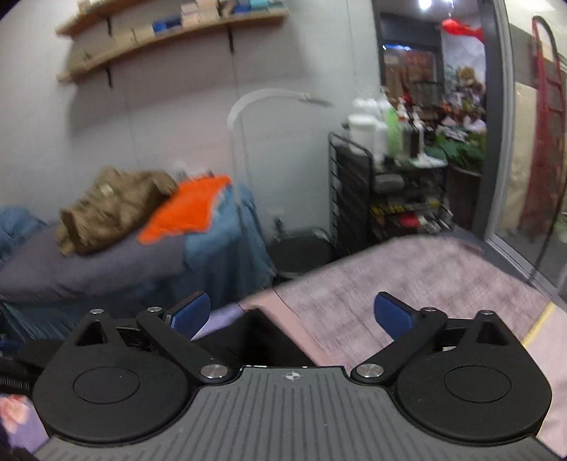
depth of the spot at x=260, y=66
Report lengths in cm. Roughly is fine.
About 107 centimeters.

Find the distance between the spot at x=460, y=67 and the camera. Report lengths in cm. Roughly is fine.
301 centimeters or so.

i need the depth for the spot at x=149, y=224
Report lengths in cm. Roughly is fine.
Depth: 84 centimeters.

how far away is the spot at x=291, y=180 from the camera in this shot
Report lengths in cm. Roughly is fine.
135 centimeters, roughly.

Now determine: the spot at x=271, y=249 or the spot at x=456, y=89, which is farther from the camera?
The spot at x=456, y=89 is the farther one.

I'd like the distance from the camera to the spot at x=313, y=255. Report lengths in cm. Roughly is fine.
Approximately 111 centimeters.

